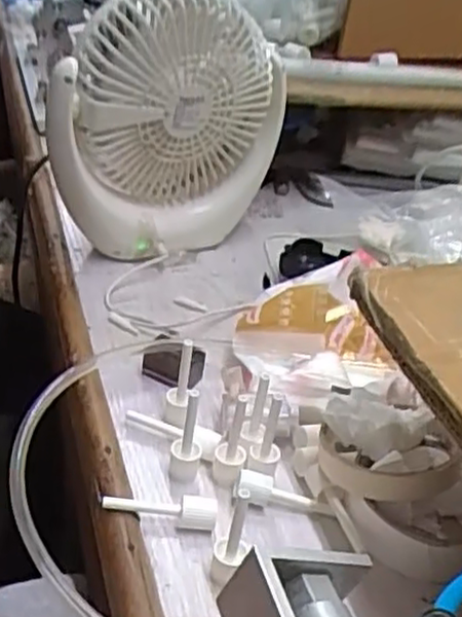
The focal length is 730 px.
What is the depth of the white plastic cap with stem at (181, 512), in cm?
41.6
